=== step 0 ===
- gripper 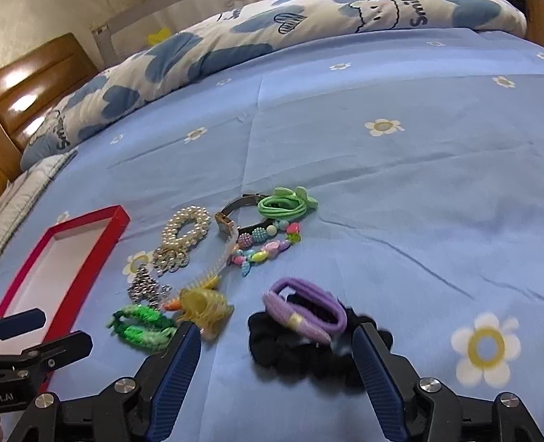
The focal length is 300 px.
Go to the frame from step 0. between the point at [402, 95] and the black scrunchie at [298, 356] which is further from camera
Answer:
The point at [402, 95].
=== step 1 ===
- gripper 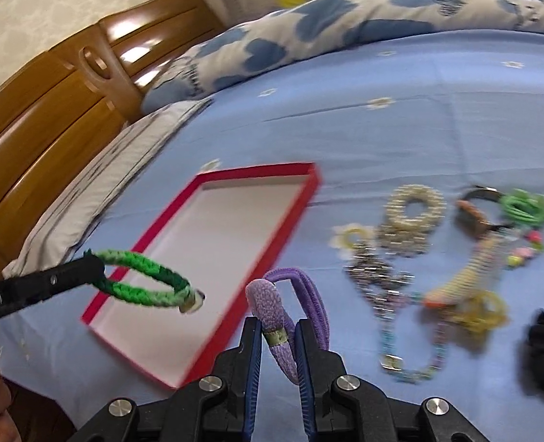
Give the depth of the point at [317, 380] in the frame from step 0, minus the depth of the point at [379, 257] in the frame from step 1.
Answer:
-8.7 cm.
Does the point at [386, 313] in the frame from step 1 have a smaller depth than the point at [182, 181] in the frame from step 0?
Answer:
Yes.
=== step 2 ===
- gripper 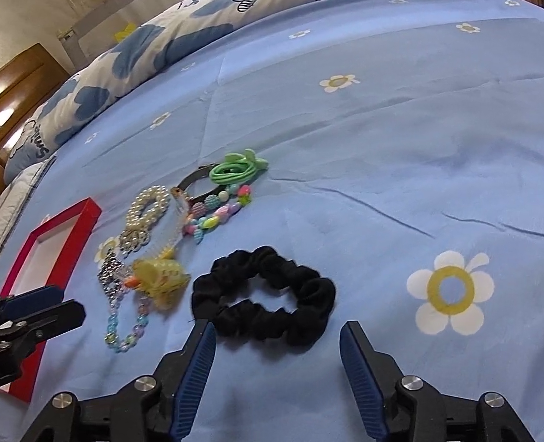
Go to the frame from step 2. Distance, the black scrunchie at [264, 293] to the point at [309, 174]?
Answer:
Approximately 11.1 cm.
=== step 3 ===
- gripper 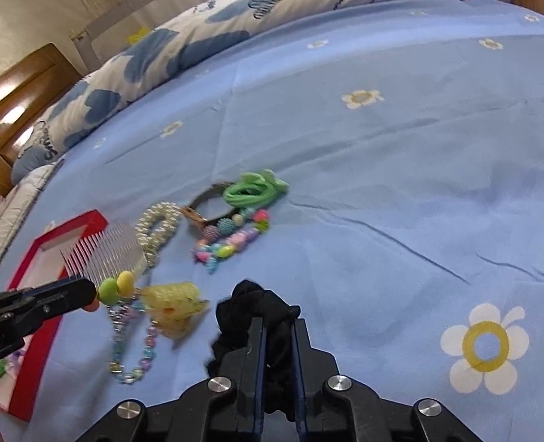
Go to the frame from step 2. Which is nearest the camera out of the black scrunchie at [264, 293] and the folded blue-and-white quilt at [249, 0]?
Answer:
The black scrunchie.
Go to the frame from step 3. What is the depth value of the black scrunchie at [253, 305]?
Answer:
Approximately 13.0 cm.
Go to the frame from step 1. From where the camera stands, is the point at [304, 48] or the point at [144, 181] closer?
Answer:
The point at [144, 181].
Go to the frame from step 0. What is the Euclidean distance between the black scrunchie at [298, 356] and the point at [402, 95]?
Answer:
Approximately 42.0 cm.
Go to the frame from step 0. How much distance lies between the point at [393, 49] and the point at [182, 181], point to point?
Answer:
Approximately 60.1 cm.
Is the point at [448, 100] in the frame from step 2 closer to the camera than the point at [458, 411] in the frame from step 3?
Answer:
No.
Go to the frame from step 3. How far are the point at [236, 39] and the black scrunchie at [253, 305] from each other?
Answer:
Approximately 83.5 cm.
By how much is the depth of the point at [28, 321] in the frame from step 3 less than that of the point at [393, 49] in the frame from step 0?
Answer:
48.8 cm.
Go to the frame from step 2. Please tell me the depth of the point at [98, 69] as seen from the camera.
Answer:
Approximately 78.8 cm.
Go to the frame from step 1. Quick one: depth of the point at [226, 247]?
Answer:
Approximately 33.9 cm.
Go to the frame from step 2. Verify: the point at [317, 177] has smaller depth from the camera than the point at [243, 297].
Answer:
No.
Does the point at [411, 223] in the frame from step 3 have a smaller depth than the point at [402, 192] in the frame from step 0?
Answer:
Yes.
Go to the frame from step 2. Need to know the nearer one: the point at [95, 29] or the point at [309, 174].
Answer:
The point at [309, 174].
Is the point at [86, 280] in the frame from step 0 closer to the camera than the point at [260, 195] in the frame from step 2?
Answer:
No.
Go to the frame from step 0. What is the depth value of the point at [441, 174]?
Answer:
Approximately 26.0 cm.
